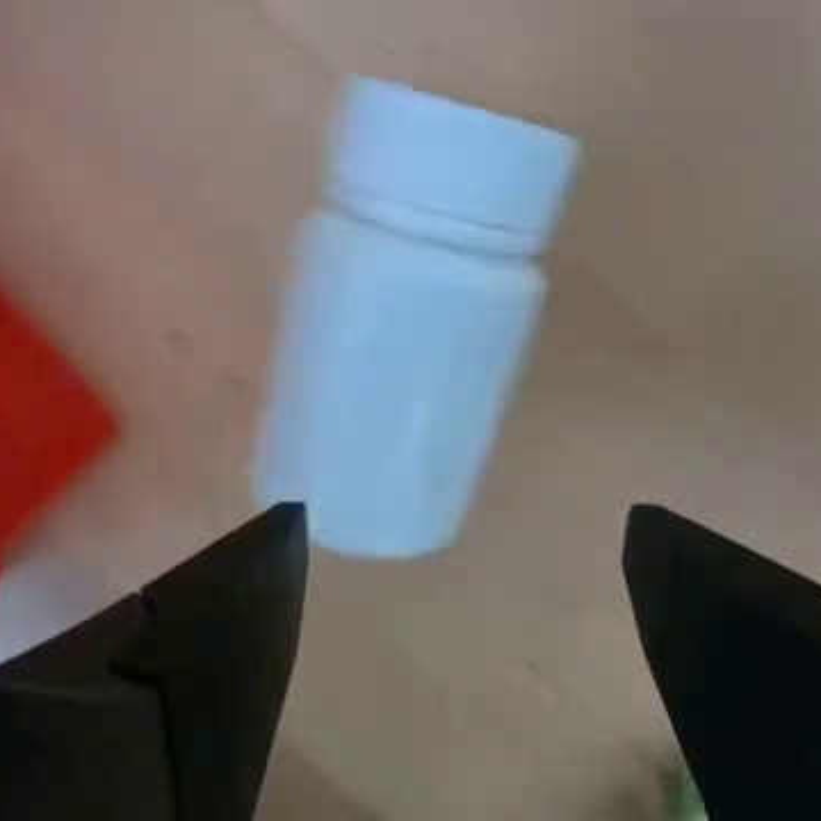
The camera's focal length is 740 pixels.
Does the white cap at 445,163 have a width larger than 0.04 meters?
No.
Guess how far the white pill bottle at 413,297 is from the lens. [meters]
0.111 meters.
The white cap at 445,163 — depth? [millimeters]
107 millimeters.
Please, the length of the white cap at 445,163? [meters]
0.037 meters.
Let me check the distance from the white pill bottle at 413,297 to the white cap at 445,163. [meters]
0.020 meters.
